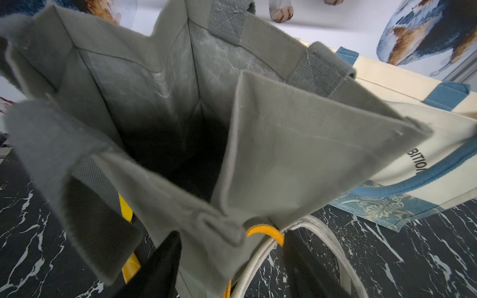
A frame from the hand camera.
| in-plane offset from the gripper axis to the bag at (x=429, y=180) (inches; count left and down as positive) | [-11.0, 2.4] |
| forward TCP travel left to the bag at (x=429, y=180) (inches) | 5.1 |
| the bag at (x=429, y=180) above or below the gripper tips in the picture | above |
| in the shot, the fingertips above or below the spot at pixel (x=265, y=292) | above |
